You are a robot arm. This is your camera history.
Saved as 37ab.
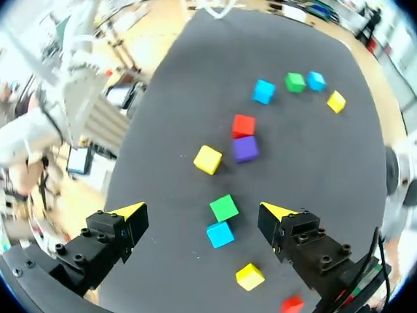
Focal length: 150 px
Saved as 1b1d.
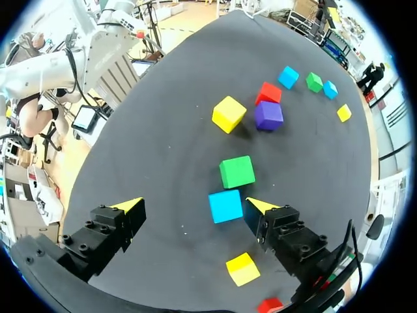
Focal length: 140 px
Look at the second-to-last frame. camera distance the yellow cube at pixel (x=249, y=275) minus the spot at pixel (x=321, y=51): -0.14 m
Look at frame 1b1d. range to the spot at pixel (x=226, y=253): 0.14 m
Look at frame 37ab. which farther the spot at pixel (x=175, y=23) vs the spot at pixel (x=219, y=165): The spot at pixel (x=175, y=23)
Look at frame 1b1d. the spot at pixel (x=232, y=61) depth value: 0.22 m
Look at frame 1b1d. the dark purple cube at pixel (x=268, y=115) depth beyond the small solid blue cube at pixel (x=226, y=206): 0.03 m
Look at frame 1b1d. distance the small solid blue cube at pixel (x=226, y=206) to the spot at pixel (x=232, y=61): 0.25 m
